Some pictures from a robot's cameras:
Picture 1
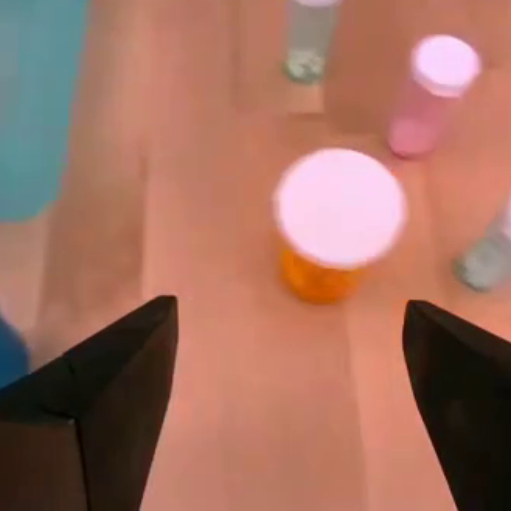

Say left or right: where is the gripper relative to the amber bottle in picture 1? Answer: left
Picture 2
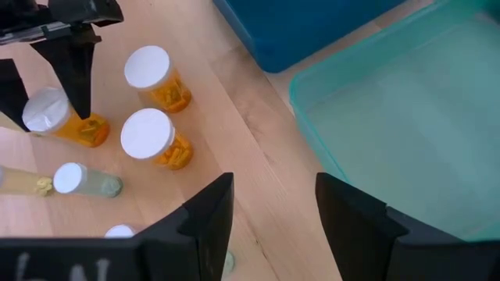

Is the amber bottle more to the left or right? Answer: left
